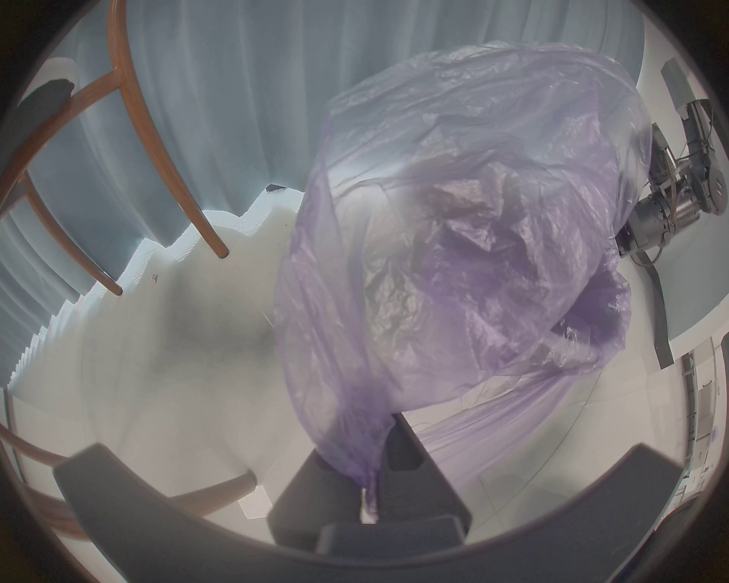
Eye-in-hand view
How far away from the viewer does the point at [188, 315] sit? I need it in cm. It's roughly 30.1 cm from the lens.
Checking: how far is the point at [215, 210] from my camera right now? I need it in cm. Roughly 40.0 cm.
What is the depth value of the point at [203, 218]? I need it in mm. It's about 285 mm away.
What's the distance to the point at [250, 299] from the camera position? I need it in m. Roughly 0.329 m from the viewpoint.
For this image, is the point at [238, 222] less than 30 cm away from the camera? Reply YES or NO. NO.
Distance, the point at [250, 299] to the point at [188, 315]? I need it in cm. ~13.7 cm
